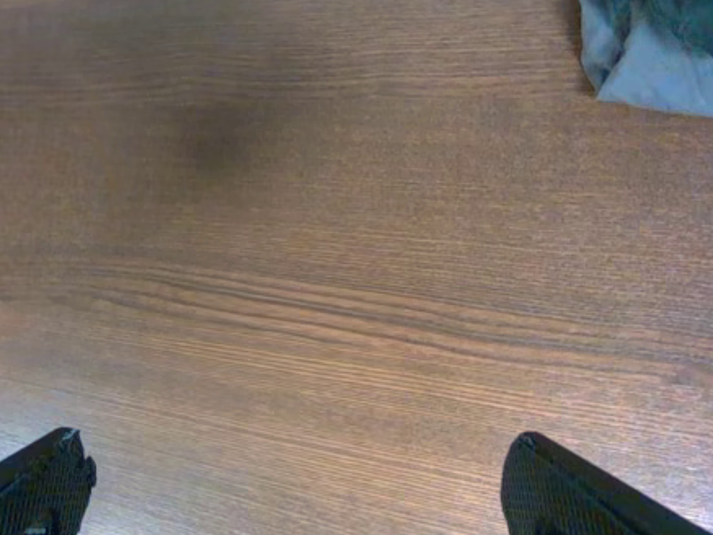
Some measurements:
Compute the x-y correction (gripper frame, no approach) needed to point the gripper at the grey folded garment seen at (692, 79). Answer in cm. 21.5 to the right, then 4.5 up
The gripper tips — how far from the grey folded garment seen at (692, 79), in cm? 31.9
